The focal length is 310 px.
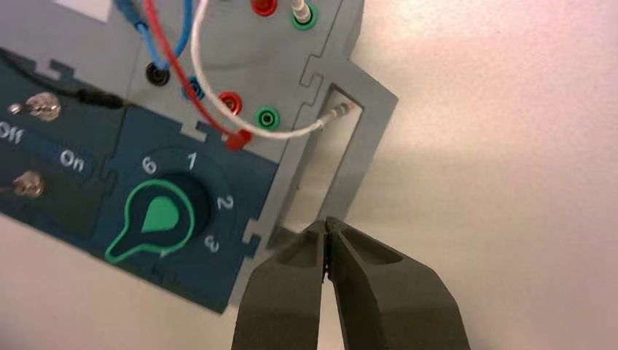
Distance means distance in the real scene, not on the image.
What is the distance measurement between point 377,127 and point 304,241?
0.087 metres

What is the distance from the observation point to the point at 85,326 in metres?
0.326

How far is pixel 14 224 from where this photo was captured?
31.4 cm

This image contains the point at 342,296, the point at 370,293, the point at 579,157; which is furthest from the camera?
the point at 579,157

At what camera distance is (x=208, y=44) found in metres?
0.171

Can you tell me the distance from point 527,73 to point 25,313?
1.751ft

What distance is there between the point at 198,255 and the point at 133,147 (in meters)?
0.078

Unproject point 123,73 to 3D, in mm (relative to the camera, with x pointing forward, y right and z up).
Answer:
(181, -108, 59)

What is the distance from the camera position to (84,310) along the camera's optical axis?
0.323m

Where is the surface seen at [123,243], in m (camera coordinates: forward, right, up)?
(0.177, -0.106, -0.040)

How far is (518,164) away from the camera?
244 millimetres

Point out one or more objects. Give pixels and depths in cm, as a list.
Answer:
- handle (350, 168): 17.4 cm

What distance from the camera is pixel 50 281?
12.64 inches

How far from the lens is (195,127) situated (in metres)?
0.181

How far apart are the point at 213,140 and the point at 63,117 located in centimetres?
10.0

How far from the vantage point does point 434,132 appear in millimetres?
248

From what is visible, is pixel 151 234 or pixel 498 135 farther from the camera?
pixel 498 135
